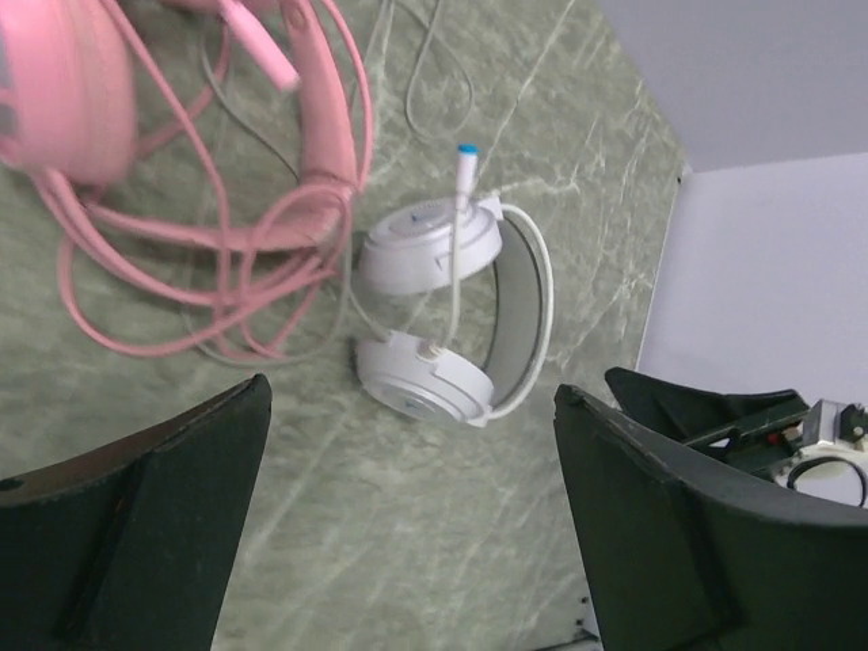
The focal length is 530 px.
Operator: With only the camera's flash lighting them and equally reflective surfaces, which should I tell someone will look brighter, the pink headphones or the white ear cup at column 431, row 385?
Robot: the pink headphones
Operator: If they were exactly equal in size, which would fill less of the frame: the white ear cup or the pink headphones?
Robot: the white ear cup
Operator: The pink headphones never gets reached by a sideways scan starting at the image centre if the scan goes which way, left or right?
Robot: right
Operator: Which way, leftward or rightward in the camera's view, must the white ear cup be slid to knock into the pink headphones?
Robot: leftward
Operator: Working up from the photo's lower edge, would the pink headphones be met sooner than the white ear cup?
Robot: no
